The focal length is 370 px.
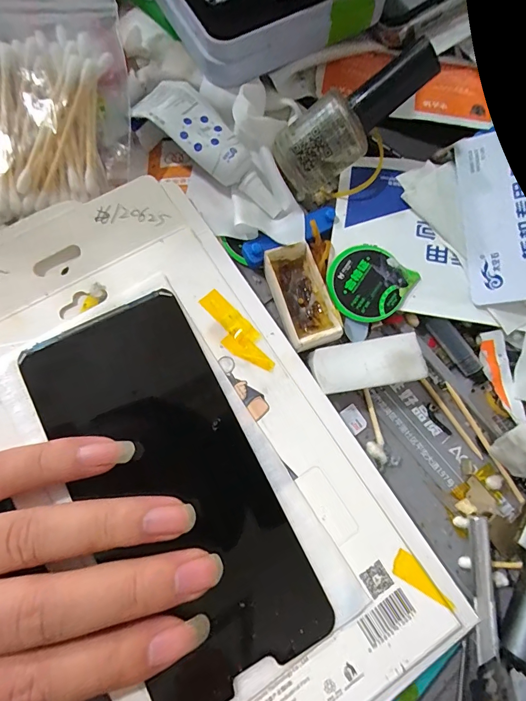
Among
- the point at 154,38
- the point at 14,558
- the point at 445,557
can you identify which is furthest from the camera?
the point at 154,38

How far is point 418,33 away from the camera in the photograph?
0.209 metres

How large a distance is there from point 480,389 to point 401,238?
83 millimetres

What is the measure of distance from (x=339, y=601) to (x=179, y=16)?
0.905 ft

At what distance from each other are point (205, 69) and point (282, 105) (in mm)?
42

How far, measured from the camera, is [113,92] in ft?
0.602

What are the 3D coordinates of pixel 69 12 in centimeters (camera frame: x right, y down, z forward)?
(-9.2, -16.1, 17.7)

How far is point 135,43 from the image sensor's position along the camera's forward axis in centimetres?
19.8

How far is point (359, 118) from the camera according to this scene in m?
0.176

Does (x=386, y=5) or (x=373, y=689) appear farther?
(x=386, y=5)

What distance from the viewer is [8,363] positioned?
15.7 cm

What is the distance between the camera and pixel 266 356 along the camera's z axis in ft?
0.551

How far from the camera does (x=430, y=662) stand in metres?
0.145

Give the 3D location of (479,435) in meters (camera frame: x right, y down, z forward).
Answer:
(0.103, 0.041, 0.177)

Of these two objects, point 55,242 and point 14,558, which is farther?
point 55,242

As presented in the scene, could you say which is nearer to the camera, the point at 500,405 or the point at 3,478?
the point at 3,478

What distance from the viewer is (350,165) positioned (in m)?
0.193

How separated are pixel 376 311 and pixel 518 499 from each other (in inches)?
4.22

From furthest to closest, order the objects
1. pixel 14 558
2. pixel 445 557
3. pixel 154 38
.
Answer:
pixel 154 38
pixel 445 557
pixel 14 558

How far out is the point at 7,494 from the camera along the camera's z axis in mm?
135

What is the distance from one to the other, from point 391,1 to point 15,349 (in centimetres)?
25.9

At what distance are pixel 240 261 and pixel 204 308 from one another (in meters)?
0.033

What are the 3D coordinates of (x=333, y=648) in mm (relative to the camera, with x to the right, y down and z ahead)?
(27, 113, 141)
